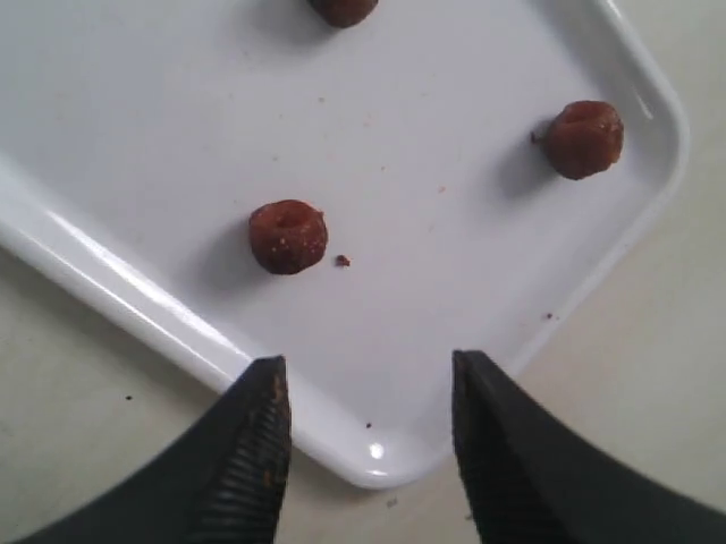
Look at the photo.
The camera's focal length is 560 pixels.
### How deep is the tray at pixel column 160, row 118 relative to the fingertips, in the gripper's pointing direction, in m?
around 0.074 meters

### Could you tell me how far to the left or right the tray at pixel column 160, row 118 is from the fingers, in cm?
left by 6.3 centimeters

